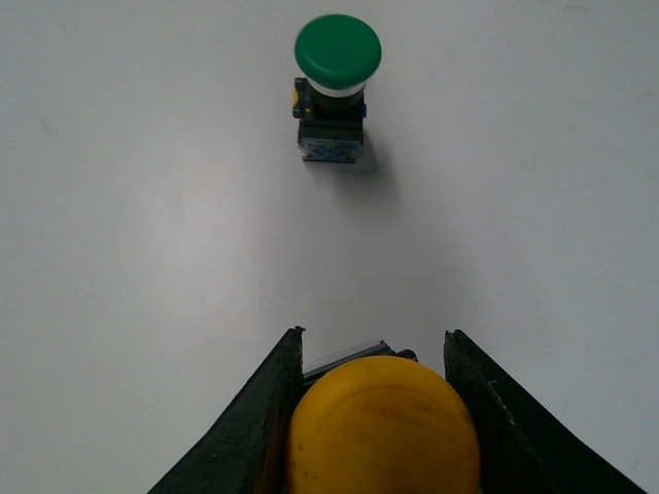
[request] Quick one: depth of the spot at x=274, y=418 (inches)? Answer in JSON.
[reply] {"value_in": 2.7}
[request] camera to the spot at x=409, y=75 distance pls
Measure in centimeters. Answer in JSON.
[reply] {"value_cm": 26.6}
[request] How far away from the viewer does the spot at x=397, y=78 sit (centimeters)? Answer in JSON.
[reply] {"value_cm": 26.4}
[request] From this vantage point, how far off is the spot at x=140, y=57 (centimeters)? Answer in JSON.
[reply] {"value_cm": 25.6}
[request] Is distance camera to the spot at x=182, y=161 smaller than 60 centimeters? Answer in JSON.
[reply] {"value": true}
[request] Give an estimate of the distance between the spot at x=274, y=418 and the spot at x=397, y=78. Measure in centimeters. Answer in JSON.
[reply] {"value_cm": 24.7}
